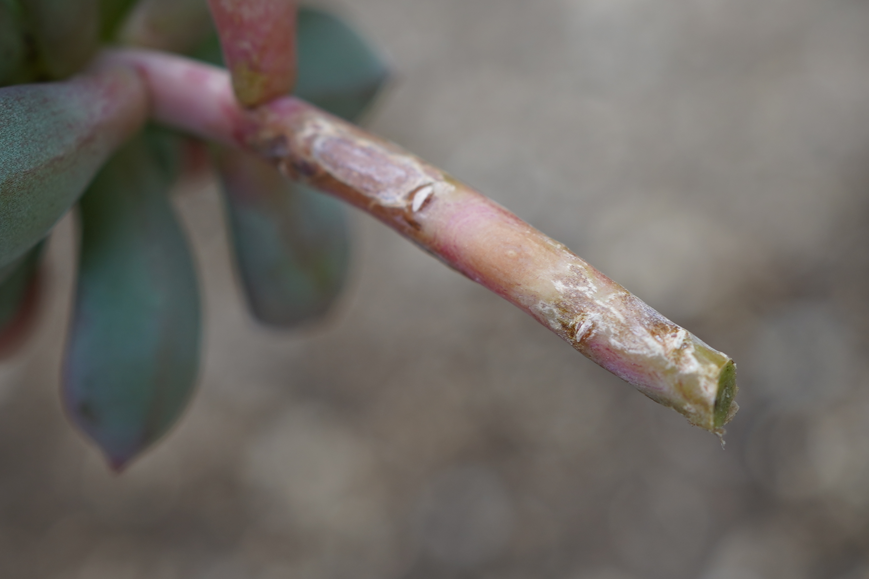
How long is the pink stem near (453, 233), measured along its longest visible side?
57 millimetres.
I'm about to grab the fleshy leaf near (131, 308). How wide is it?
13 millimetres.
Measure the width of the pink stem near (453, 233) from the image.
6 millimetres.
